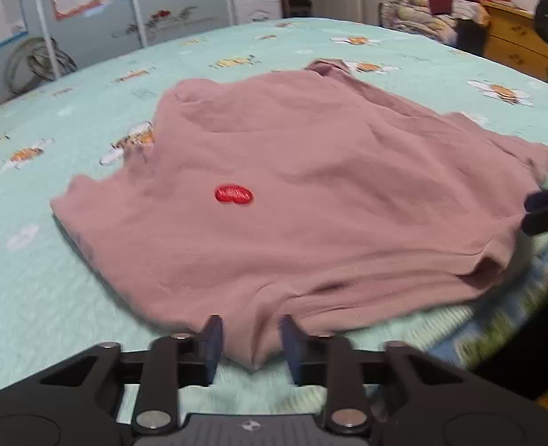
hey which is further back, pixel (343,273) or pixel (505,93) Pixel (505,93)
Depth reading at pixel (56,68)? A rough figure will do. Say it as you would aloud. One hundred eighty centimetres
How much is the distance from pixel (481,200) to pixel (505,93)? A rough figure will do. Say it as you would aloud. Fifty-four centimetres
